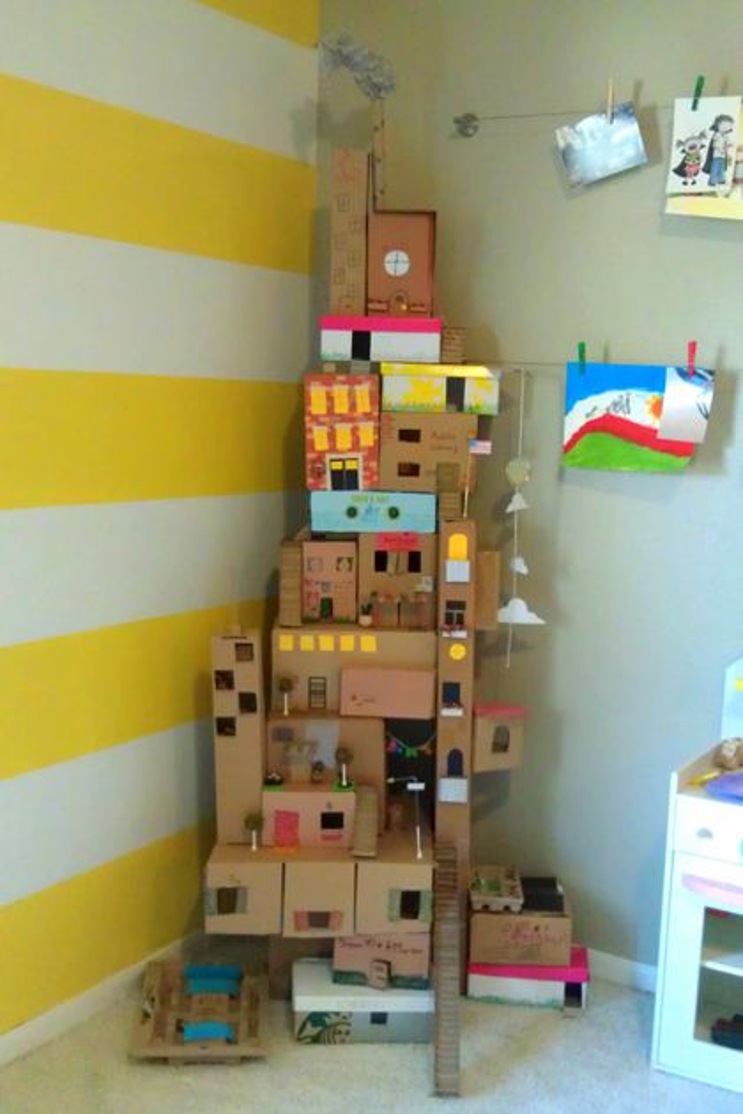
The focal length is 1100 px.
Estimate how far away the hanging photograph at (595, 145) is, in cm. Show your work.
Edge pixels: (561, 160), (642, 131)
True span ≈ 18.8 cm
Apparent span = √((642 - 561)² + (160 - 131)²) = 86 px
Depth = focal length × true span / apparent span = 1100 × 18.8 / 86 = 240.5 cm
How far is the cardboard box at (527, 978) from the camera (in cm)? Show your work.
Edge pixels: (466, 976), (589, 976)
True span ≈ 27.9 cm
Apparent span = 589 - 466 = 123 px
Depth = focal length × true span / apparent span = 1100 × 27.9 / 123 = 249.5 cm
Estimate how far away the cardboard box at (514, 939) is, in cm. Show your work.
Edge pixels: (468, 938), (572, 940)
True span ≈ 23.5 cm
Apparent span = √((572 - 468)² + (940 - 938)²) = 104 px
Depth = focal length × true span / apparent span = 1100 × 23.5 / 104 = 248.6 cm
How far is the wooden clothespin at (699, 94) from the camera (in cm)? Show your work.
Edge pixels: (701, 75), (693, 109)
True span ≈ 7.4 cm
Apparent span = √((701 - 693)² + (109 - 75)²) = 35 px
Depth = focal length × true span / apparent span = 1100 × 7.4 / 35 = 232.6 cm
